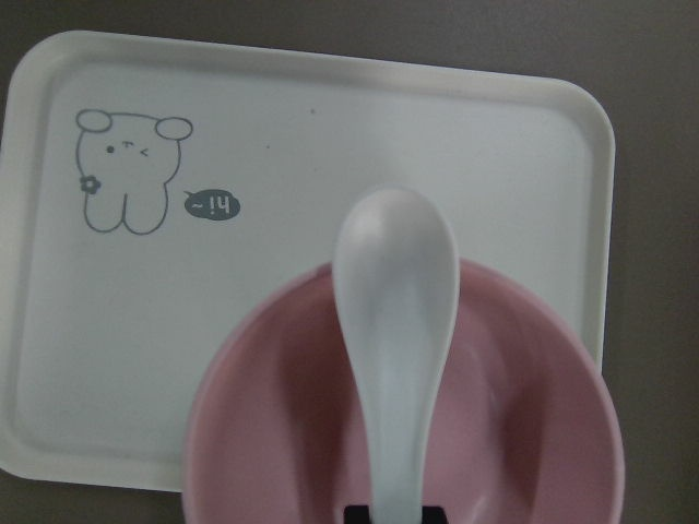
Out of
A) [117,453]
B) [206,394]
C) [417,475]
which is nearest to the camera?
[417,475]

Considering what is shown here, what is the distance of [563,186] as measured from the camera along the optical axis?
0.266m

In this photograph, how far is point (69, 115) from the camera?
260 mm

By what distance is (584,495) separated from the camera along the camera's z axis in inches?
7.39

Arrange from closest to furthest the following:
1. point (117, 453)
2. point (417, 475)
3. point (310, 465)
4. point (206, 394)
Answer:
point (417, 475) < point (206, 394) < point (310, 465) < point (117, 453)

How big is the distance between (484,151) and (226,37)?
5.84 inches

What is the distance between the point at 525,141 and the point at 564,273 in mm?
72

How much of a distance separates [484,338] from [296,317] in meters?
0.082

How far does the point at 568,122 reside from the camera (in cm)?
26.7

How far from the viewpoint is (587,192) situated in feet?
0.872

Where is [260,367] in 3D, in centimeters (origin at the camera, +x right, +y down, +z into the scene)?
(-3.6, 4.2, 20.0)

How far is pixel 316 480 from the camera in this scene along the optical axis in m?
0.217

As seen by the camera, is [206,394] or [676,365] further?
[676,365]

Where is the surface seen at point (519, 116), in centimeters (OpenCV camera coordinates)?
(8.9, -7.6, 26.7)

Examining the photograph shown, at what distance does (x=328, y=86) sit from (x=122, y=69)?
0.107 m

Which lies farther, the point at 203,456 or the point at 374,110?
the point at 374,110

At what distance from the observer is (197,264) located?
0.258 metres

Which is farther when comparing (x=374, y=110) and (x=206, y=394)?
(x=374, y=110)

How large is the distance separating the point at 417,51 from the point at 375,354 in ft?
0.590

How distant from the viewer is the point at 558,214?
0.870 ft

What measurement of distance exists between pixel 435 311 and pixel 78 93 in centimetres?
22.0

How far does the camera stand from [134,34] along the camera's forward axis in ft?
0.868

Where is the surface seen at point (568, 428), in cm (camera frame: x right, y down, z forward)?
(8.5, 6.6, 19.8)
